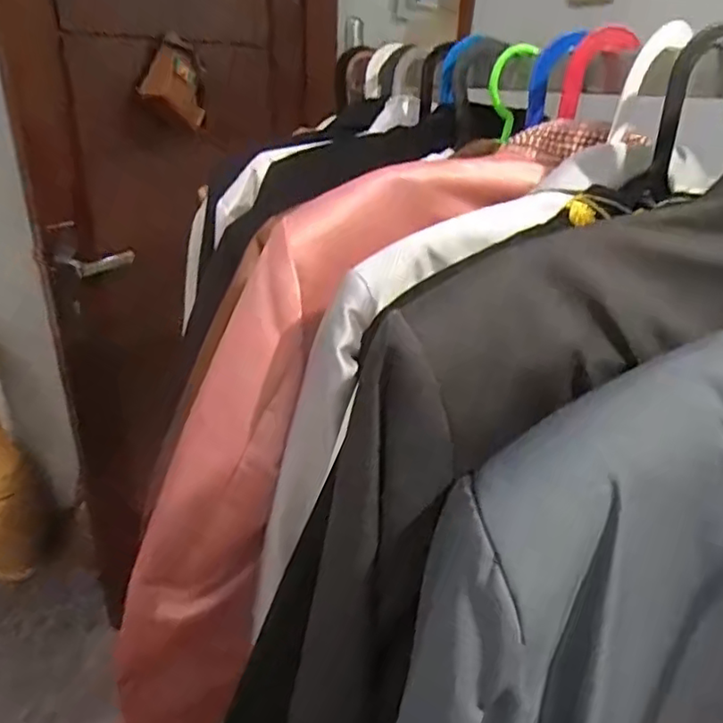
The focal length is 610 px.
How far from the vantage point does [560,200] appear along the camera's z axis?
409mm

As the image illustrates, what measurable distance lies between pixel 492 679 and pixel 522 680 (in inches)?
0.89

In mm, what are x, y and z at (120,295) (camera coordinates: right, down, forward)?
(-553, -153, 1404)

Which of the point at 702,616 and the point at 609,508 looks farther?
the point at 702,616

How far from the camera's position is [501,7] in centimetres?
94.6

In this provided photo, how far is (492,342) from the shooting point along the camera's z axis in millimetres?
310

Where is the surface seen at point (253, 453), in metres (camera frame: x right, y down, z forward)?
(-0.083, 0.071, 0.469)

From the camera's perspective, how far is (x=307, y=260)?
17.08 inches

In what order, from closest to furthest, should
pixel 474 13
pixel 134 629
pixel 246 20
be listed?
pixel 134 629 < pixel 474 13 < pixel 246 20

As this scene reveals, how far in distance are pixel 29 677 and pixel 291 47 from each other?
5.891 ft

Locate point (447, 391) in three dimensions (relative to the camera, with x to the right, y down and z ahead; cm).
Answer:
(4.4, 1.5, 30.9)

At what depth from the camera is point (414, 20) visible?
6.354ft

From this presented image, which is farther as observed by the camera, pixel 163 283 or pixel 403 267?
pixel 163 283

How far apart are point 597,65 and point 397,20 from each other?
65.42 inches

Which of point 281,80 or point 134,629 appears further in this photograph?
point 281,80

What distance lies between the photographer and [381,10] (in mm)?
1851

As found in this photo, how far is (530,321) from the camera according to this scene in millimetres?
316

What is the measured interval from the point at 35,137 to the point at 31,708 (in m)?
1.322

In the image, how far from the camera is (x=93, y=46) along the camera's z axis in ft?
4.038

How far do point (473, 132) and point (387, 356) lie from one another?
1.326 ft

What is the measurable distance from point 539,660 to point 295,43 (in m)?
1.745

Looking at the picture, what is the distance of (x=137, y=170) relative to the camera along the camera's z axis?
4.412 ft

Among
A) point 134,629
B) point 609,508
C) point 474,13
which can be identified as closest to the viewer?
point 609,508
